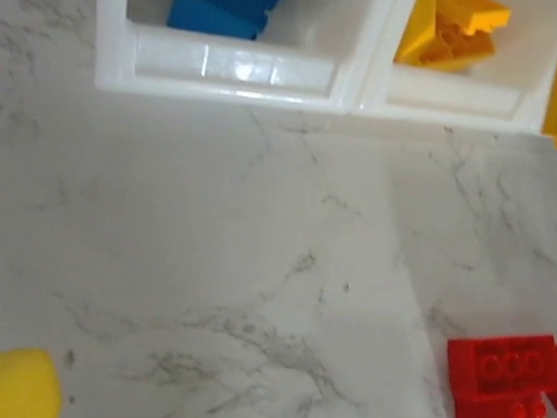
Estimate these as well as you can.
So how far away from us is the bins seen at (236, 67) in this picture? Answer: The bins seen at (236, 67) has a depth from the camera of 229 millimeters.
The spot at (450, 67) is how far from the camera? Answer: From where the picture was taken, the spot at (450, 67) is about 307 millimeters away.
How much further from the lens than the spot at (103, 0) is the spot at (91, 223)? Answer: From the viewpoint, the spot at (91, 223) is farther than the spot at (103, 0) by approximately 35 millimeters.
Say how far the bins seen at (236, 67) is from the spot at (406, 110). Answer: The distance from the bins seen at (236, 67) to the spot at (406, 110) is 96 millimeters.
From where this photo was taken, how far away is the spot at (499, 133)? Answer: The spot at (499, 133) lies at roughly 338 millimeters from the camera.
